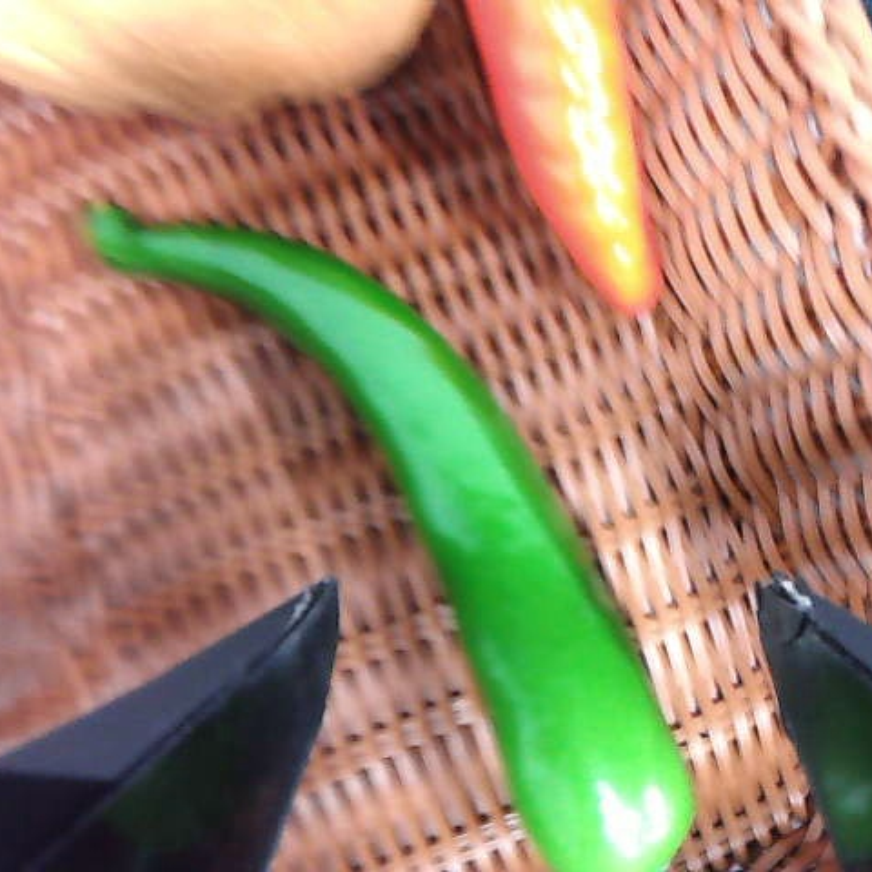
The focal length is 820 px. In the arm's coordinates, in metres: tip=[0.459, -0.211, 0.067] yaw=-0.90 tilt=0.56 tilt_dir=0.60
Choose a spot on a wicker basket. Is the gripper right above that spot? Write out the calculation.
Wicker basket: pixel (823, 413)
Going straight down, the gripper lands at: (550, 603)
Offset right in the image ≈ 0.049 m
Offset up in the image ≈ 0.033 m
Image right, in the arm's axes = (cos(yaw), sin(yaw)) = (cos(-0.90), sin(-0.90)) = (0.622, -0.783)
Image up, in the arm's axes = (-sin(yaw), cos(yaw)) = (0.783, 0.622)
Move = offset right · image right + offset up · image up = 0.049 · (0.622, -0.783) + 0.033 · (0.783, 0.622) = (0.056, -0.018) m
Target = tip + move = (0.459, -0.211) + (0.056, -0.018) = (0.515, -0.229) m
Distance to move = √(0.056² + (-0.018)²) = 0.059 m
Lined up (within 0.02 m)? 0.059 ≥ 0.02, so no
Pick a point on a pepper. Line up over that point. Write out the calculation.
Pepper: pixel (553, 53)
Going straight down, the gripper lands at: (550, 603)
Offset right in the image ≈ 0.001 m
Offset up in the image ≈ 0.098 m
Image right, in the arm's axes = (cos(yaw), sin(yaw)) = (cos(-0.90), sin(-0.90)) = (0.622, -0.783)
Image up, in the arm's axes = (-sin(yaw), cos(yaw)) = (0.783, 0.622)
Move = offset right · image right + offset up · image up = 0.001 · (0.622, -0.783) + 0.098 · (0.783, 0.622) = (0.077, 0.060) m
Target = tip + move = (0.459, -0.211) + (0.077, 0.060) = (0.536, -0.151) m
Distance to move = √(0.077² + 0.060²) = 0.098 m
Lined up before moving (within 0.02 m)? 0.098 ≥ 0.02, so no
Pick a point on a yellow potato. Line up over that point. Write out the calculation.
Yellow potato: pixel (189, 59)
Going straight down, the gripper lands at: (550, 603)
Offset right in the image ≈ -0.062 m
Offset up in the image ≈ 0.094 m
Image right, in the arm's axes = (cos(yaw), sin(yaw)) = (cos(-0.90), sin(-0.90)) = (0.622, -0.783)
Image up, in the arm's axes = (-sin(yaw), cos(yaw)) = (0.783, 0.622)
Move = offset right · image right + offset up · image up = -0.062 · (0.622, -0.783) + 0.094 · (0.783, 0.622) = (0.035, 0.107) m
Target = tip + move = (0.459, -0.211) + (0.035, 0.107) = (0.494, -0.104) m
Distance to move = √(0.035² + 0.107²) = 0.113 m
Lined up before moving (within 0.02 m)? 0.113 ≥ 0.02, so no
